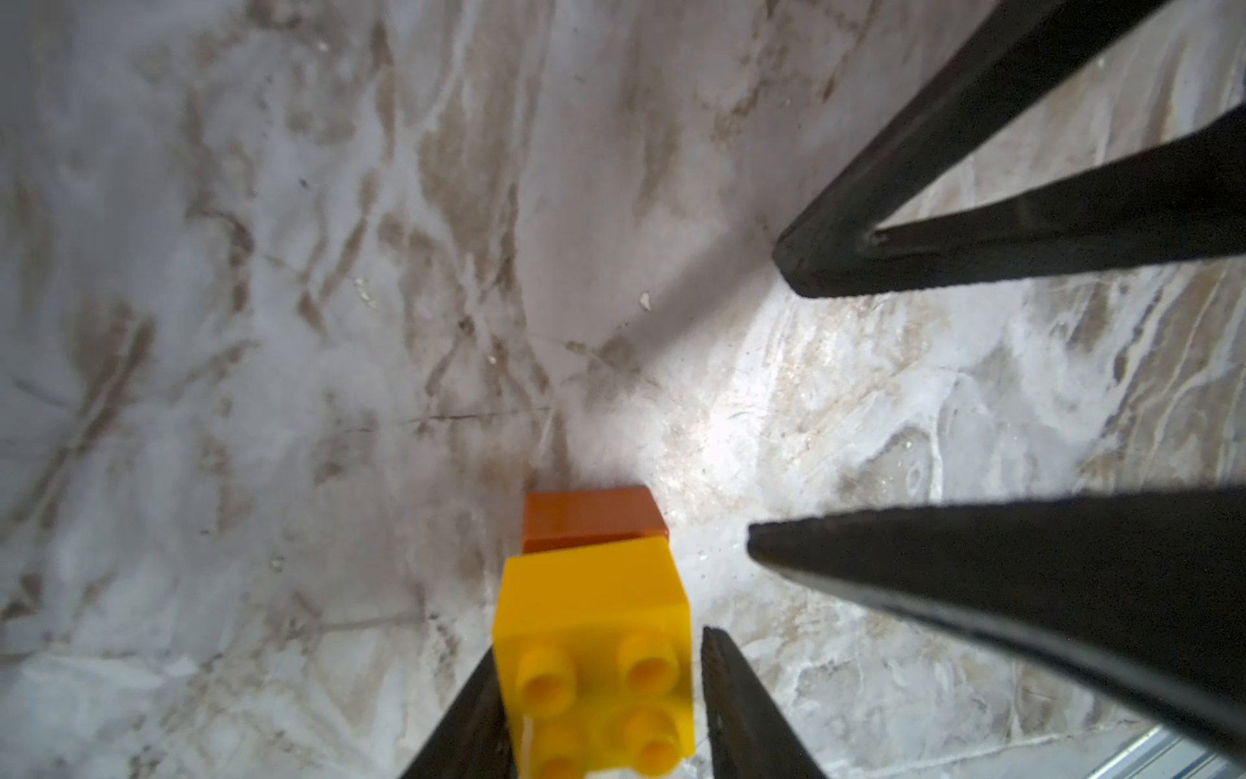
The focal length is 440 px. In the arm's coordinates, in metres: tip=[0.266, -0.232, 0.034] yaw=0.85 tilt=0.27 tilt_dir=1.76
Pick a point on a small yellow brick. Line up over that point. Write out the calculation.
Small yellow brick: at (594, 620)
Spot straight below the gripper: (616, 652)
Gap right in the image: about -0.006 m
Gap up in the image: about 0.024 m
Image right, in the arm's axes = (cos(yaw), sin(yaw)) = (cos(0.85), sin(0.85)) = (0.660, 0.751)
Image up, in the arm's axes = (-sin(yaw), cos(yaw)) = (-0.751, 0.660)
Move = gap right * image right + gap up * image up = -0.006 * (0.660, 0.751) + 0.024 * (-0.751, 0.660) = (-0.022, 0.011) m
Goal = tip + move = (0.266, -0.232) + (-0.022, 0.011) = (0.244, -0.221) m
Length of the move = sqrt((-0.022)^2 + 0.011^2) = 0.025 m
Lined up already (within 0.02 m)? 0.025 >= 0.02, so no
